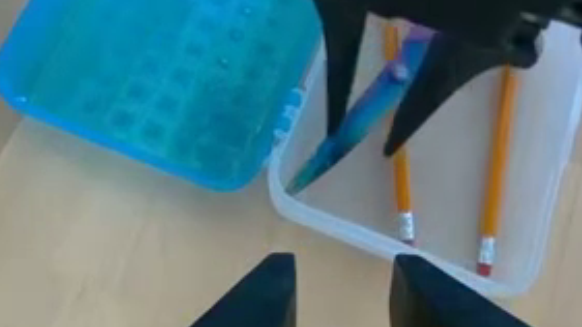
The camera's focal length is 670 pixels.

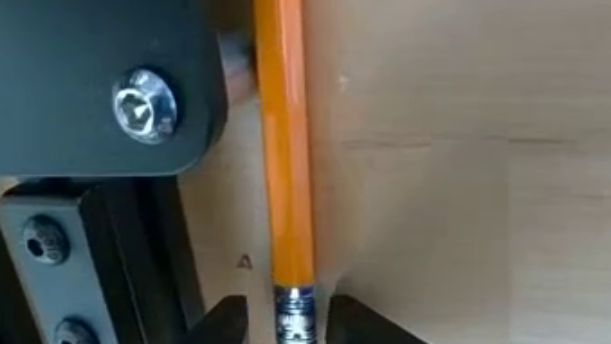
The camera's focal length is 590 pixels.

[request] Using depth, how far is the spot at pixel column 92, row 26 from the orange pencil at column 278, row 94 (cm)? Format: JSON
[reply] {"estimate_cm": 2.9}
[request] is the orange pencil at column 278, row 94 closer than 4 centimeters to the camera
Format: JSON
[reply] {"estimate": false}
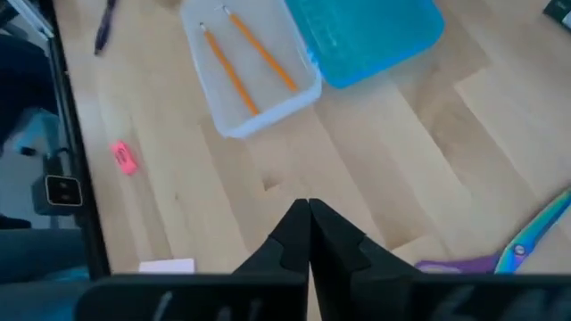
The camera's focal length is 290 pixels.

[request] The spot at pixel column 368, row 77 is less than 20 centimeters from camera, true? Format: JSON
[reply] {"estimate": false}
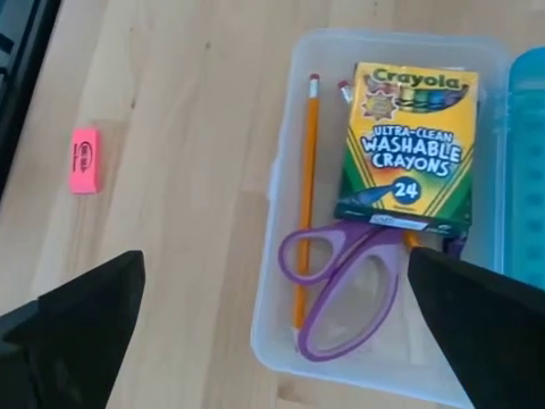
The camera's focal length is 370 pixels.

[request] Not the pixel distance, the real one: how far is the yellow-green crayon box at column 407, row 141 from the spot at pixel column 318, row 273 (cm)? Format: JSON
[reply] {"estimate_cm": 9.2}
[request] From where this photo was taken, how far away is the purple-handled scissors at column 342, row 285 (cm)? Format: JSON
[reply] {"estimate_cm": 22.6}
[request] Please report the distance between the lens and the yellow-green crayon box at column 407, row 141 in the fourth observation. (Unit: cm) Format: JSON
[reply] {"estimate_cm": 21.7}
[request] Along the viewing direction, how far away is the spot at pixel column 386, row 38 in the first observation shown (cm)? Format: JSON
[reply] {"estimate_cm": 37.0}
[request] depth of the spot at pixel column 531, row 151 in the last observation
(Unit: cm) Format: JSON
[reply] {"estimate_cm": 25.4}
